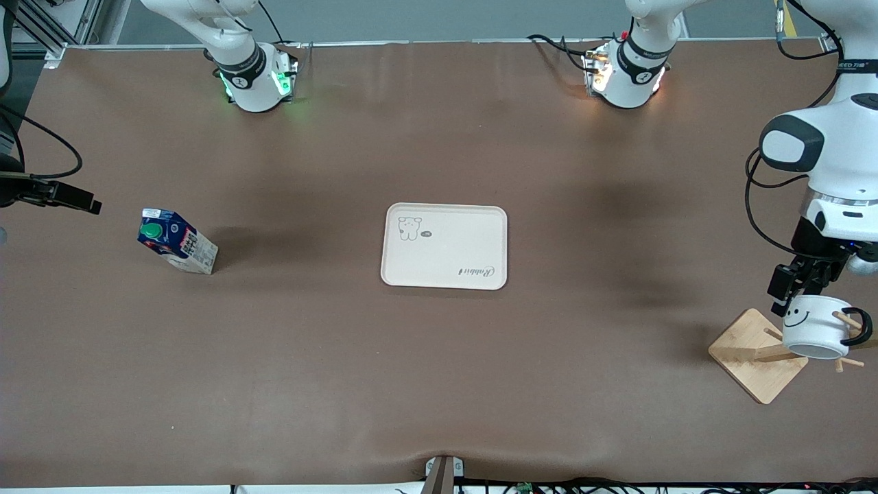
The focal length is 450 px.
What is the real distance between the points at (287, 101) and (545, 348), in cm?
97.2
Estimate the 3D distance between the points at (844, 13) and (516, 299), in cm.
74.0
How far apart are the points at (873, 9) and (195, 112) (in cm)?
144.5
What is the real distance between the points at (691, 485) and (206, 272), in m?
1.19
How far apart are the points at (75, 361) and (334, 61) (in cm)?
101.7
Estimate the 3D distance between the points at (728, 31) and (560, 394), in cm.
238.3
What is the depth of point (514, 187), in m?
1.19
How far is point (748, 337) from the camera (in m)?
1.03
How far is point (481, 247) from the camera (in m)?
1.13
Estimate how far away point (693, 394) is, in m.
1.00
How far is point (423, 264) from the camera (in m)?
1.12
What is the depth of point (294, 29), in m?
2.40
